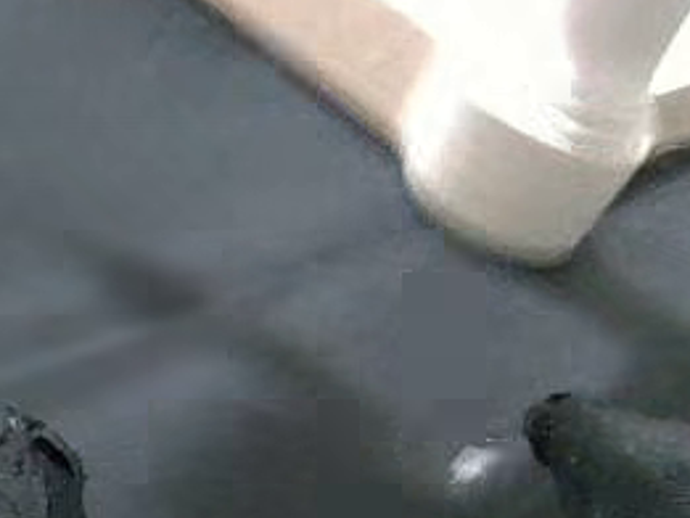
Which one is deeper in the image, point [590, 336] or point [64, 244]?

point [590, 336]

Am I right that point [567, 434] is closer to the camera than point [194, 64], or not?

yes

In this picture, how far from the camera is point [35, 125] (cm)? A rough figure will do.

about 22 centimetres

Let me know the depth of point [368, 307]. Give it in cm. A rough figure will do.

about 22 centimetres

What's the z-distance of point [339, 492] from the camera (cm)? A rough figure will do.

about 17 centimetres

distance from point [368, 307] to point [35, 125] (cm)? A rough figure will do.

about 8 centimetres

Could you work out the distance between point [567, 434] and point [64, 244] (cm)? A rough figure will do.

about 12 centimetres

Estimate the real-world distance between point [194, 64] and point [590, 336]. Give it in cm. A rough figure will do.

about 12 centimetres

